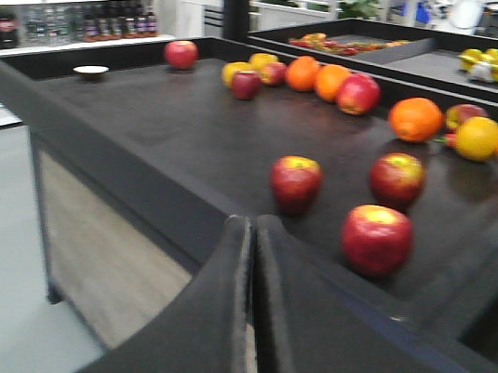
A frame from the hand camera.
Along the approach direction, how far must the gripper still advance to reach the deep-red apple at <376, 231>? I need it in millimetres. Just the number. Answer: 331
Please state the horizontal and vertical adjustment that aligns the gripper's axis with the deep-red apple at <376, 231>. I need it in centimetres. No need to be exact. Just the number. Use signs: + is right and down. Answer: [14, 21]
